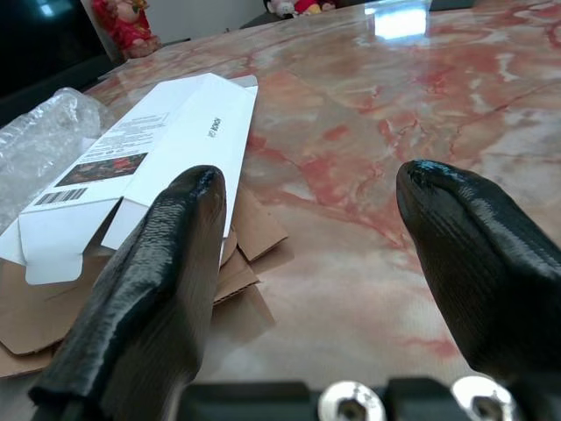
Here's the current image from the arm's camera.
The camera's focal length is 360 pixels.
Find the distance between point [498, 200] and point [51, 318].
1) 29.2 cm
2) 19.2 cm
2
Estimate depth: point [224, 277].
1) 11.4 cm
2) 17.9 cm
2
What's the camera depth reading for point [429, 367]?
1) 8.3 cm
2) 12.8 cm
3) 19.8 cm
2
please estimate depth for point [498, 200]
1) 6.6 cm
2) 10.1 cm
1
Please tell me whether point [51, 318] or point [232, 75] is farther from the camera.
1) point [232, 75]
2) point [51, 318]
1
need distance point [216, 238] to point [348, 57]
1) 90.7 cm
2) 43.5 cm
2
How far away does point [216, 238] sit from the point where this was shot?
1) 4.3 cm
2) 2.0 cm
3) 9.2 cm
3
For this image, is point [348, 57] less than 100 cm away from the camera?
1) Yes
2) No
1
